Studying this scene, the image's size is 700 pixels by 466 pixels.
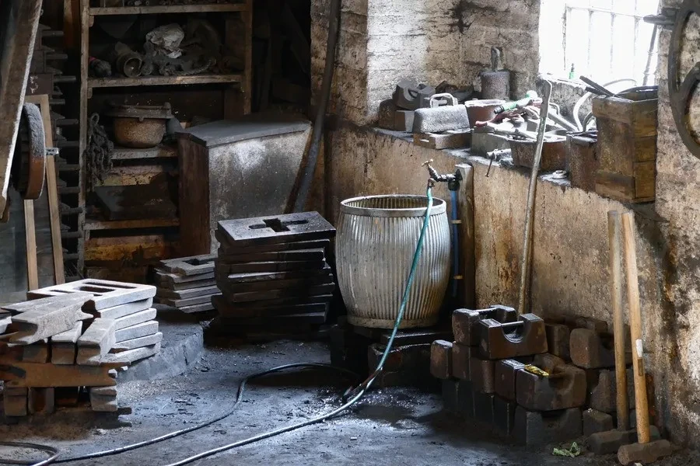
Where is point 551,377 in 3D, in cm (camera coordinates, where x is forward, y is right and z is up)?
(479, 89, -63)

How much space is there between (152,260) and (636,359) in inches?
179

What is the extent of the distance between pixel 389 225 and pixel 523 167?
751 mm

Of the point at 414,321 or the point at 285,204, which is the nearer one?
the point at 414,321

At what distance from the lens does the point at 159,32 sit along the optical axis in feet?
26.2

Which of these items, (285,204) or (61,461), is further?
(285,204)

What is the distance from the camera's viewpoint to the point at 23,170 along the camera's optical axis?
4352 mm

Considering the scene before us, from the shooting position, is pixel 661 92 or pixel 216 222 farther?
pixel 216 222

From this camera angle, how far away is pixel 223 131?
7.61m

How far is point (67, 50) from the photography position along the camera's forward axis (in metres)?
7.55

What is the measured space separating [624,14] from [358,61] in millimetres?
1869

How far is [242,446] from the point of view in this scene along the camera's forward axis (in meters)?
4.96

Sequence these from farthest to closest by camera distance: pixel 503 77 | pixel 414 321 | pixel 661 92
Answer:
pixel 503 77
pixel 414 321
pixel 661 92

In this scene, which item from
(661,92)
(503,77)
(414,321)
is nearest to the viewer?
(661,92)

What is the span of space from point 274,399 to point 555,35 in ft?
9.60

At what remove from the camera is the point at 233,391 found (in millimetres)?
5766

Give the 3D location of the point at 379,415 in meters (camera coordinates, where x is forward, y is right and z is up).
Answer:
(5.37, 0.14, -0.90)

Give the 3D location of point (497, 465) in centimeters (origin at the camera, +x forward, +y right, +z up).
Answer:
(466, 63, -100)

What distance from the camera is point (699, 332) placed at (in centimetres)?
441

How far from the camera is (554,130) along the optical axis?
595 centimetres

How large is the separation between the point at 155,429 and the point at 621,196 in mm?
2421

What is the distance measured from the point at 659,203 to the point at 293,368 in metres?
2.46

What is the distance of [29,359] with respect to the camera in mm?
5219
